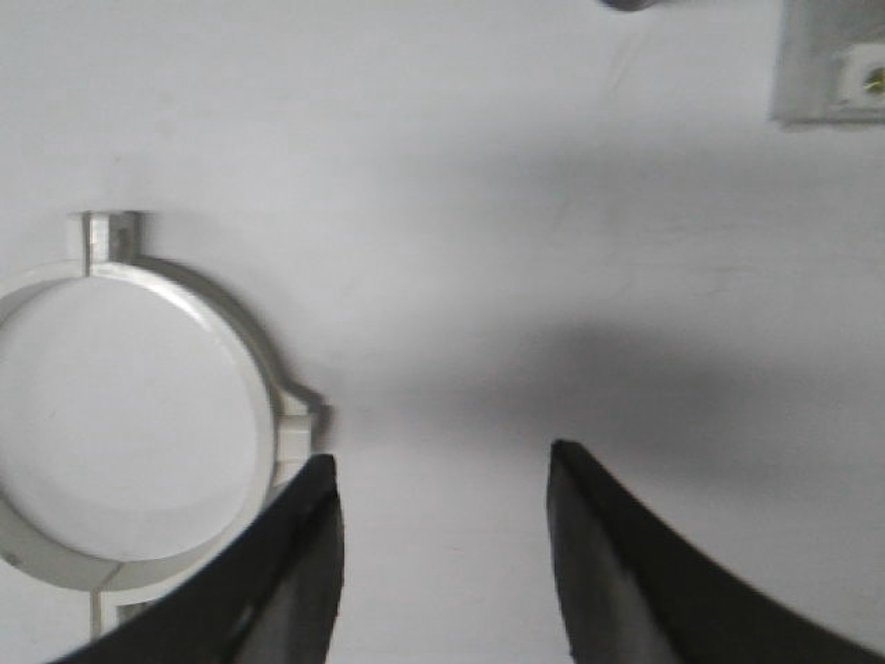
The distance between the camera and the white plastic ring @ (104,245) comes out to 220 mm.
